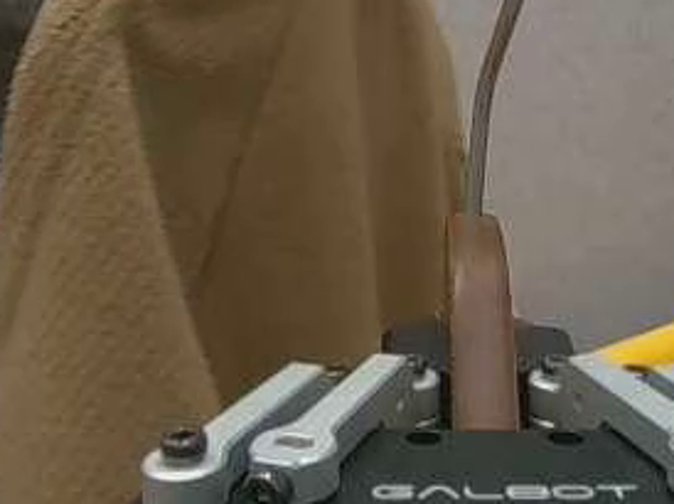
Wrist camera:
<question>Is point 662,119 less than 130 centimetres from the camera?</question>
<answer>Nope</answer>
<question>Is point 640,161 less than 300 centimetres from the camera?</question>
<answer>Yep</answer>
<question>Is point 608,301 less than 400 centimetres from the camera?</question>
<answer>Yep</answer>
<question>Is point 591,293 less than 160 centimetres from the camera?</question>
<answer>Nope</answer>
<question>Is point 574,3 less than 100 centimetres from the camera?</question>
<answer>Nope</answer>
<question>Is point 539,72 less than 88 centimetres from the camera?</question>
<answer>Nope</answer>
